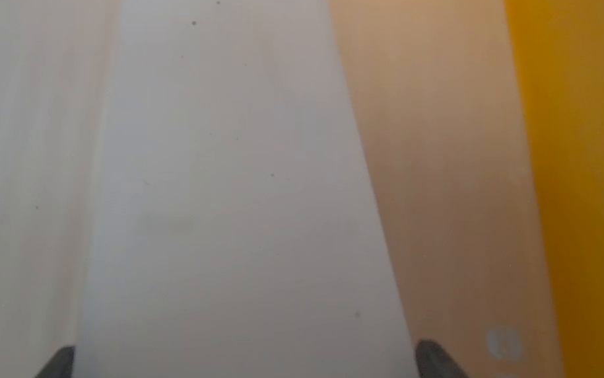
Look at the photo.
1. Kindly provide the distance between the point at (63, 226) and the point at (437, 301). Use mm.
124 millimeters.
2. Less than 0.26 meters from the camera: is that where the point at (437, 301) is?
Yes.
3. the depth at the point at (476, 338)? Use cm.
16.0 centimeters.
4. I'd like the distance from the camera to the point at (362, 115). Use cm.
17.4 centimeters.
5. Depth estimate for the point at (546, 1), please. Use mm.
175 millimeters.
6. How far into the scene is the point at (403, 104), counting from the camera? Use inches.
6.9 inches.
